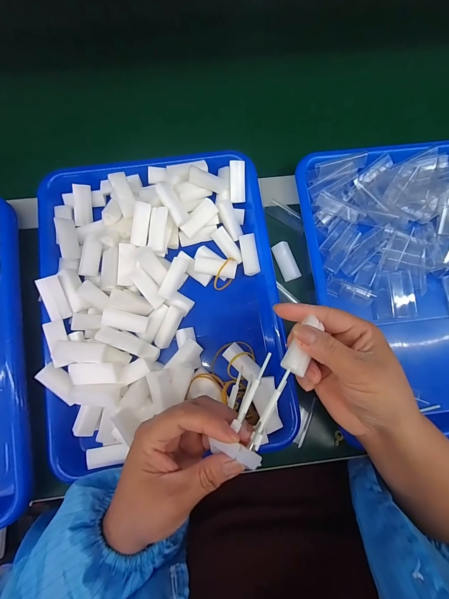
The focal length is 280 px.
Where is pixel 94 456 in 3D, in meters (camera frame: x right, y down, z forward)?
(-0.126, 0.152, 0.275)

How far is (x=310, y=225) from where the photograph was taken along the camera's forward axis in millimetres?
324

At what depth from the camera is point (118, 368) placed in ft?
0.885

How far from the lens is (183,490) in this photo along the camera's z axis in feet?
0.606

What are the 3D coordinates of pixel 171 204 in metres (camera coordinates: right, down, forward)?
(-0.055, -0.098, 0.295)

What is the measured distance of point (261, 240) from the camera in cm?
31.9

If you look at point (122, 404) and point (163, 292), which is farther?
point (163, 292)

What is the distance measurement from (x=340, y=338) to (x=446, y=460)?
12.1 centimetres

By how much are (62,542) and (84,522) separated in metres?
0.015

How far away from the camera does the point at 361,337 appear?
0.225 m

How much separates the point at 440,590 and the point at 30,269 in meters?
0.418

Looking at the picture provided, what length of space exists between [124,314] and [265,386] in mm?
168

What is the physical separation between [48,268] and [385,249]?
1.232ft

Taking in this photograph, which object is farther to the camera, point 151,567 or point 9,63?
point 9,63

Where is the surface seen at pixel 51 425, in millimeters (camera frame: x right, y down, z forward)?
(-166, 121, 273)

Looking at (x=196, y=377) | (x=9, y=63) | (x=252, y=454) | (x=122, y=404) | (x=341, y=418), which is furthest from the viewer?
(x=9, y=63)

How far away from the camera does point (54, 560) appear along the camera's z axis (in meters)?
0.186

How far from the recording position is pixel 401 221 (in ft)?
1.077

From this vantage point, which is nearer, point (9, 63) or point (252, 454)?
point (252, 454)

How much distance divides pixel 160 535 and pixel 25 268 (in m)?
0.281

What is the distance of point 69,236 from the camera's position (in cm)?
31.2

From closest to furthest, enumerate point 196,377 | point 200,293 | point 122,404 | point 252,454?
point 252,454 → point 122,404 → point 196,377 → point 200,293

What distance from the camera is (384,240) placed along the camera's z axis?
0.327m
